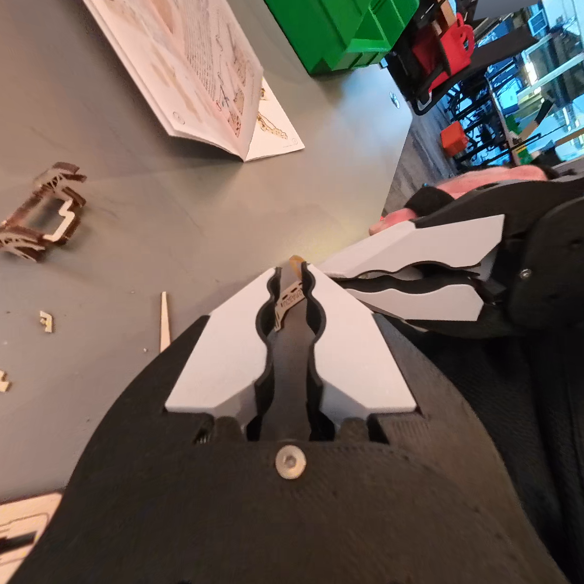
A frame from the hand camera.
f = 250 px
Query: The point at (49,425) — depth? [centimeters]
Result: Approx. 9.7 cm.
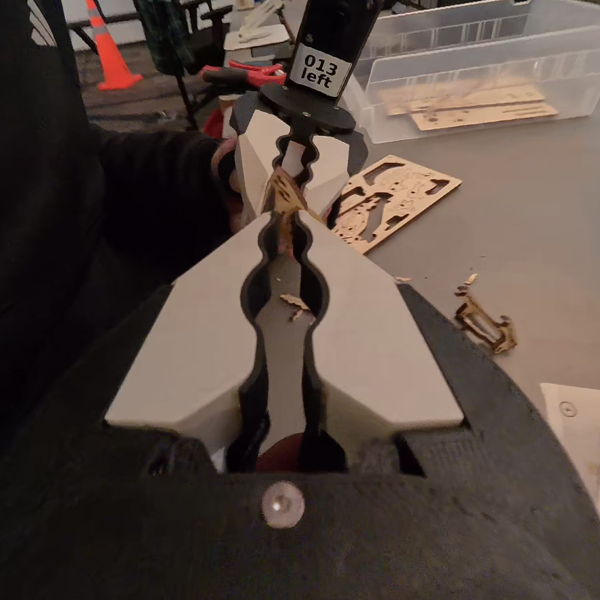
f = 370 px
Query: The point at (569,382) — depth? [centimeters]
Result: Approx. 22.8 cm.
